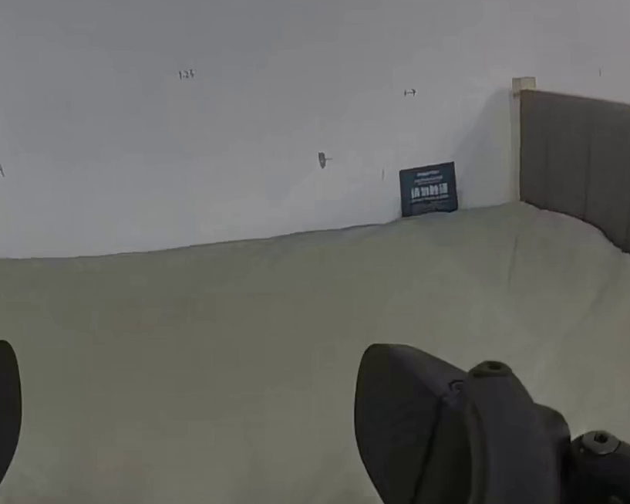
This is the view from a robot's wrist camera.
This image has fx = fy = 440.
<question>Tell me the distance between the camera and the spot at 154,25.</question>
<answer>Around 97.9 centimeters.</answer>
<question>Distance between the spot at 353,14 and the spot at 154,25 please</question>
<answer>Approximately 54.0 centimeters.</answer>
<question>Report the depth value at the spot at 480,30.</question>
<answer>Estimated at 112.3 centimeters.</answer>
